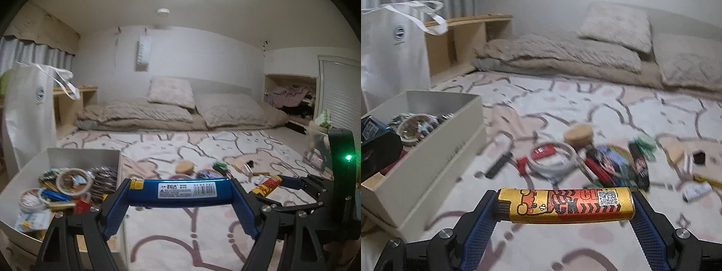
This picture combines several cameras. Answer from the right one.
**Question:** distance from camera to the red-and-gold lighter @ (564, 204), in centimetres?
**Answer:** 10.2 centimetres.

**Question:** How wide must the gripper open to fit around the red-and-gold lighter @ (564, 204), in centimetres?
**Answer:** Just about 1.9 centimetres.

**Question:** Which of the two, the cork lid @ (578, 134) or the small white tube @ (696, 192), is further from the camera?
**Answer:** I'd go with the cork lid.

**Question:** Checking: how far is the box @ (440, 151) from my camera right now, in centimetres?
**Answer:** Approximately 27.2 centimetres.

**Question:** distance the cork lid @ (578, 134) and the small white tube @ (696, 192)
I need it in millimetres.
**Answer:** It comes to 270 millimetres.

